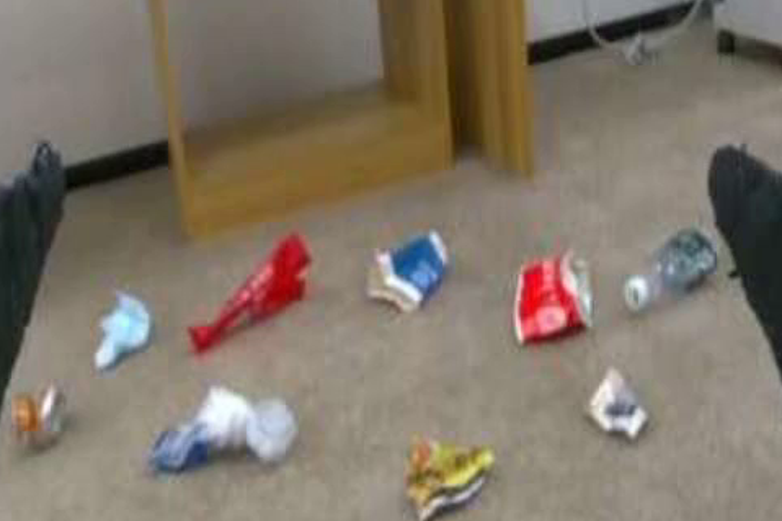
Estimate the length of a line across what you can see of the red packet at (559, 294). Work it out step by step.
True size ≈ 10.2 cm
Endpoints: (515, 305), (588, 287)
Size in the image = √((588 − 515)² + (305 − 287)²) = 75 px
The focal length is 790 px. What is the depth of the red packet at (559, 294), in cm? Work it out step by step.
Distance = focal length × true size / size in the image = 790 × 10.2 / 75 = 107.4 cm
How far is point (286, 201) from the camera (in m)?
1.61
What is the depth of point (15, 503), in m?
0.98
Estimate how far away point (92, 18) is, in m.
1.91
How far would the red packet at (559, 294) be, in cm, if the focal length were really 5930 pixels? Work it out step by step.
Distance = focal length × true size / size in the image = 5930 × 10.2 / 75 = 806.5 cm
